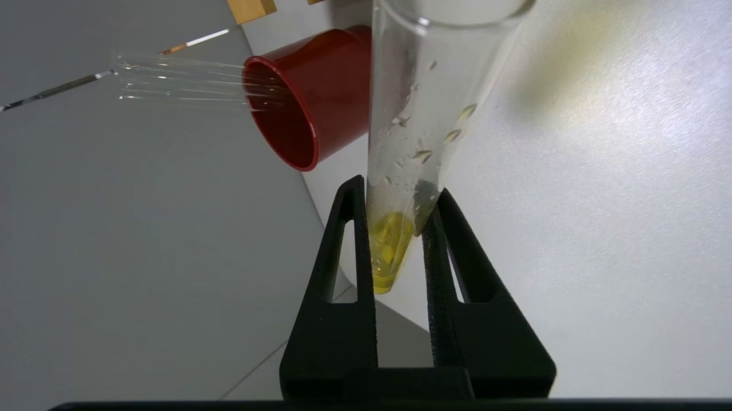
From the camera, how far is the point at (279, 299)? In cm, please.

53.0 cm.

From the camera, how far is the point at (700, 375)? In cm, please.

22.5 cm.

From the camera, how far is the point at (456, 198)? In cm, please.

30.1 cm.

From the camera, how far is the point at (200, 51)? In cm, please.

38.1 cm.

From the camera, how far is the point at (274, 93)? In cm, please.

26.9 cm.

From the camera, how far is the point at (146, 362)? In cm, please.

42.9 cm.

